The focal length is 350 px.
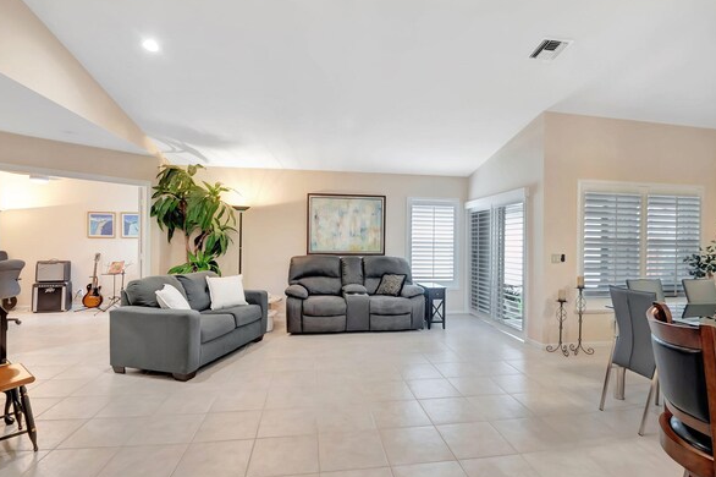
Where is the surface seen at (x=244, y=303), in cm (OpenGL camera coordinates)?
(-142, -83, -443)

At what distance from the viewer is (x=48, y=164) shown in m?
4.42

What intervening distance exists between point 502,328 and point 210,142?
4948 mm

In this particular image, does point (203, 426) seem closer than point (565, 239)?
Yes

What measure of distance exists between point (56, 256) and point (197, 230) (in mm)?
3199

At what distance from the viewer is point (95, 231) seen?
6.78 m

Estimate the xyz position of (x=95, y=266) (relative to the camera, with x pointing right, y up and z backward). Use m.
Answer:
(-4.95, -0.52, -6.68)

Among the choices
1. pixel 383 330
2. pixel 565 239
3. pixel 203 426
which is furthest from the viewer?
pixel 383 330

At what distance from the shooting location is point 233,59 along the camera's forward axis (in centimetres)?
337

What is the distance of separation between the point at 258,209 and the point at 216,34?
313 cm

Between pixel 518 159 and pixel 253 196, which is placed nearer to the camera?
pixel 518 159

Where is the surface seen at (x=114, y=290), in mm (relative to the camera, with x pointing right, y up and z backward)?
(-4660, -996, -6749)

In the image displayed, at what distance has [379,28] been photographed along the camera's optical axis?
295 cm

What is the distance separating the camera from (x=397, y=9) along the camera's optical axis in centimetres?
275

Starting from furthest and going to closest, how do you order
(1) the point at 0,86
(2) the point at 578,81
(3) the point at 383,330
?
(3) the point at 383,330, (2) the point at 578,81, (1) the point at 0,86

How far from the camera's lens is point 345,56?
3.28m

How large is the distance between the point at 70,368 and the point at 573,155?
19.5 ft

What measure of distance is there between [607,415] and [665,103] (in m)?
3.65

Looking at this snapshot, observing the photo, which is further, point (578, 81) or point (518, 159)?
point (518, 159)

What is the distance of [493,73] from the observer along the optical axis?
346 cm

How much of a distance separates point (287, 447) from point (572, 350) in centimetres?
353

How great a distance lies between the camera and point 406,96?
12.7 ft

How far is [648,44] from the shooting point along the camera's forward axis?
310 cm
